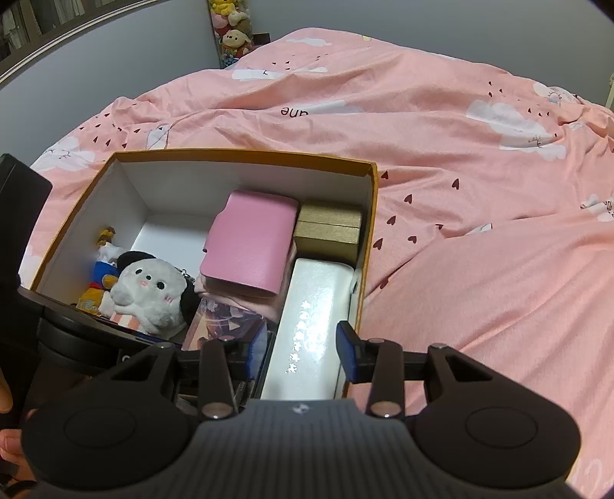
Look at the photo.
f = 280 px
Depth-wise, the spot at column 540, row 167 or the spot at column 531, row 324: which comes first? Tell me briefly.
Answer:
Pretty sure it's the spot at column 531, row 324.
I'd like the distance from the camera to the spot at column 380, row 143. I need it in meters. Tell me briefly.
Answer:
Approximately 0.342 m.
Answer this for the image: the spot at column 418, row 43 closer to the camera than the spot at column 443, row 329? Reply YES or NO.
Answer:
NO
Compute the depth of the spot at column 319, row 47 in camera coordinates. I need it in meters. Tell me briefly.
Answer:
0.688 m, roughly.
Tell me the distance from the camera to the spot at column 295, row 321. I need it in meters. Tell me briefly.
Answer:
It's about 0.241 m away.
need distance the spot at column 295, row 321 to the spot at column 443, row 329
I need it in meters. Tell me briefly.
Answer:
My estimate is 0.121 m.
